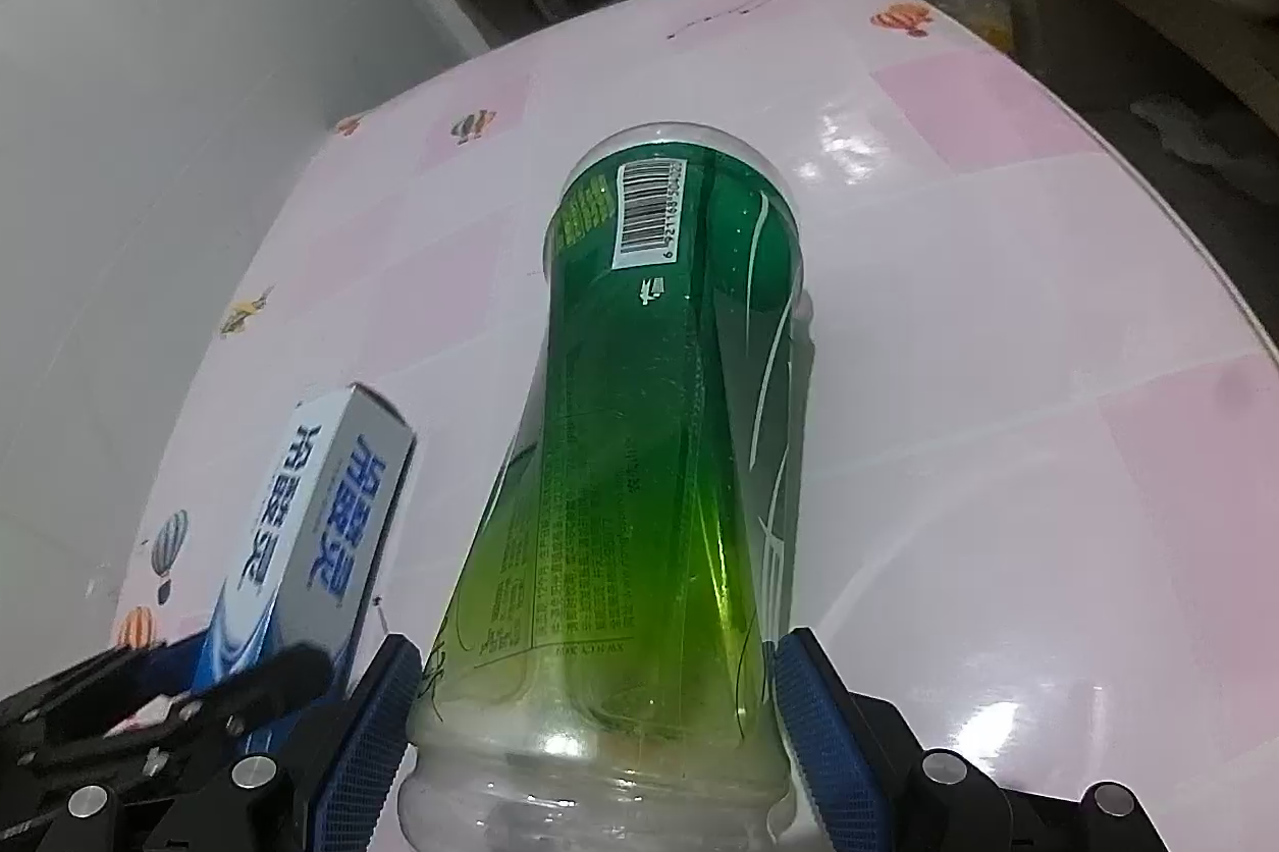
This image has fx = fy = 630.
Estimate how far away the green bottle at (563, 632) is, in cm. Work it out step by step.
Physical size ≈ 5.4 cm
Edge pixels: (440, 629), (763, 639)
Size in pixels = √((763 − 440)² + (639 − 629)²) = 323 px
Depth = focal length × physical size ÷ size in pixels = 630 × 5.4 ÷ 323 = 10.5 cm
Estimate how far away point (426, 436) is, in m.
0.234
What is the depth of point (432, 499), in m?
0.216
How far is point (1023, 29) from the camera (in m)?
0.640
